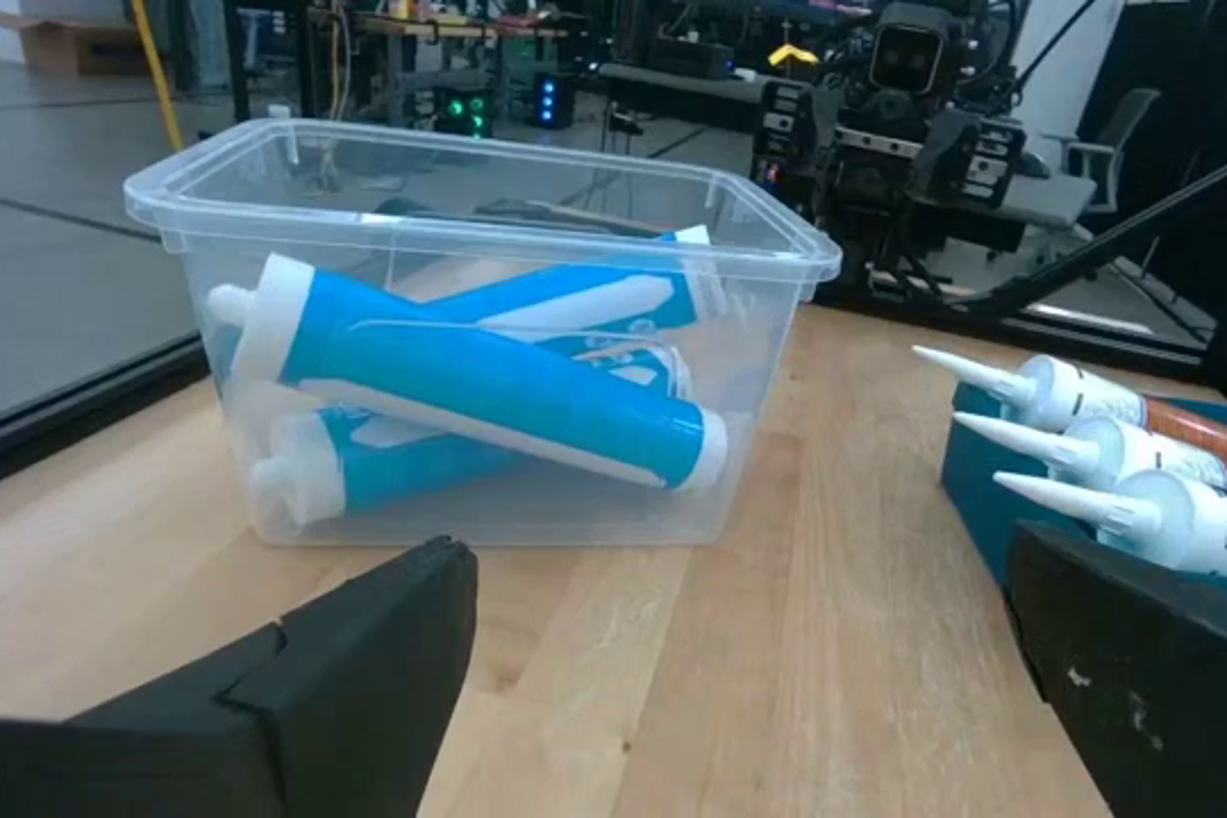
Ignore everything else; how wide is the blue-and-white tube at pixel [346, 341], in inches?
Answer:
1.7
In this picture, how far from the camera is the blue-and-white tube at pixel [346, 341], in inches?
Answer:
10.3
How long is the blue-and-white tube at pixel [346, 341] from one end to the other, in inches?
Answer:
8.0
